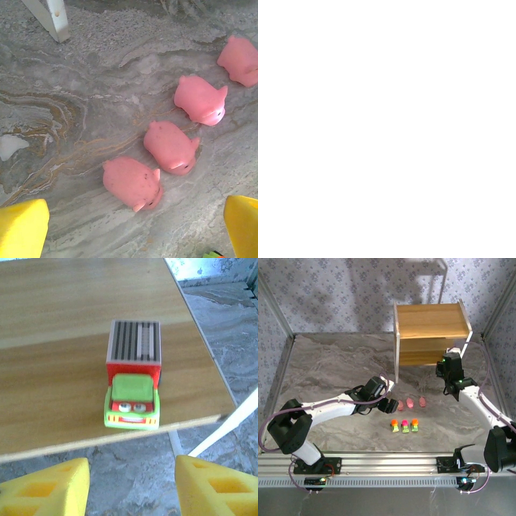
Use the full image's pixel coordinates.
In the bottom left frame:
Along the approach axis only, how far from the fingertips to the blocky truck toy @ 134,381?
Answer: 23 mm
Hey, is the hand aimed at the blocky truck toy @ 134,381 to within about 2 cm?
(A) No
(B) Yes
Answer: (A) No
